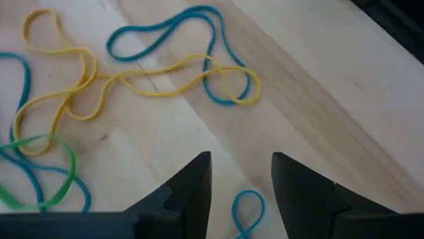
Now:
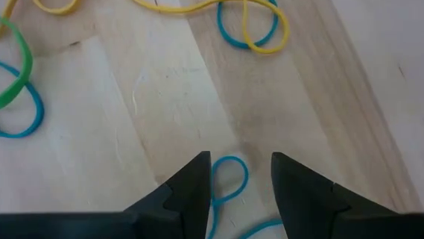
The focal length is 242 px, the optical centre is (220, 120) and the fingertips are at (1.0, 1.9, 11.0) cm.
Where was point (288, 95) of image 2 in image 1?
[275, 128]
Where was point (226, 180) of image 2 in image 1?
[248, 212]
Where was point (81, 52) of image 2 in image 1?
[110, 142]
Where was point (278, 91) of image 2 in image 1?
[267, 128]
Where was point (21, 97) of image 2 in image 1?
[71, 189]
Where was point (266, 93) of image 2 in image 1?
[258, 132]
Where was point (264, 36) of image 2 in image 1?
[243, 91]
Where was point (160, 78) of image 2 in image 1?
[172, 144]
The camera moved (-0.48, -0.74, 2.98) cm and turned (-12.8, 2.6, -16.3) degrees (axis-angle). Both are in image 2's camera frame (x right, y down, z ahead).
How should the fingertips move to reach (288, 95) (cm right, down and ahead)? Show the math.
In image 1: (275, 128)
Lens distortion: small
Without the rotation = (275, 128) rotated by (12.8, -2.6, 16.3) degrees = (267, 88)
Parallax in x = 267 - 288 = -21 px
Pixels from centre = 267 - 220 = 47 px
Depth = (focal length * move right - pixels from centre * move ahead) / parallax = (242 * (-0.48) - 47 * 2.98) / (-21) = (-116.16 - 140.06) / (-21) = -256.22 / (-21) = 12.2 cm
Right of the camera = (x - centre x) * depth / focal length = (288 - 220) * 12.2 / 242 = 3.4 cm
Down from the camera = (y - centre y) * depth / focal length = (95 - 120) * 12.2 / 242 = -1.3 cm
From the fingertips = (right, down, depth) - fingertips = (3.4, -1.3, 12.2) - (1.0, 1.9, 11.0) = (2.4, -3.2, 1.2) cm
Between the fingers? no
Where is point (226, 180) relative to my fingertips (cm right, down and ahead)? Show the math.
In image 1: (248, 212)
Lens distortion: small
Without the rotation = (248, 212) rotated by (12.8, -2.6, 16.3) degrees = (218, 157)
Parallax in y = 157 - 180 = -23 px
Pixels from centre = 157 - 120 = 37 px
Depth = (focal length * move down - pixels from centre * move ahead) / parallax = (242 * (-0.74) - 37 * 2.98) / (-23) = (-179.08 - 110.26) / (-23) = -289.34 / (-23) = 12.6 cm
Right of the camera = (x - centre x) * depth / focal length = (226 - 220) * 12.6 / 242 = 0.3 cm
Down from the camera = (y - centre y) * depth / focal length = (180 - 120) * 12.6 / 242 = 3.1 cm
From the fingertips = (right, down, depth) - fingertips = (0.3, 3.1, 12.6) - (1.0, 1.9, 11.0) = (-0.7, 1.2, 1.6) cm
Between the fingers? maybe
